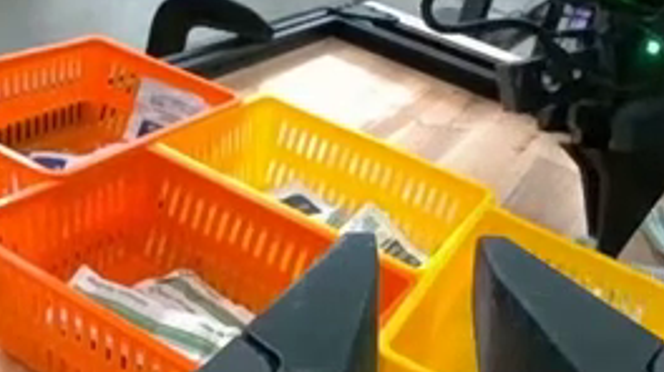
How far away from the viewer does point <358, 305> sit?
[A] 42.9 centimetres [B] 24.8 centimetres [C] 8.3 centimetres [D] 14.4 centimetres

C

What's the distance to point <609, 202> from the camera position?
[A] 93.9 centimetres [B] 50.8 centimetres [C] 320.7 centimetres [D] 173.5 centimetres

B

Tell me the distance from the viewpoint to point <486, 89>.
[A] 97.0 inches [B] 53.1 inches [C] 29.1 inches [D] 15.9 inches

C

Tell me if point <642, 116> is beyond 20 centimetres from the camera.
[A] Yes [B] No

A

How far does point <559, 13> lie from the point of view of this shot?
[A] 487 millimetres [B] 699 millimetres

A

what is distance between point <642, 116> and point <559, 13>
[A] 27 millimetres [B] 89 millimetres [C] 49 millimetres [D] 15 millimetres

B

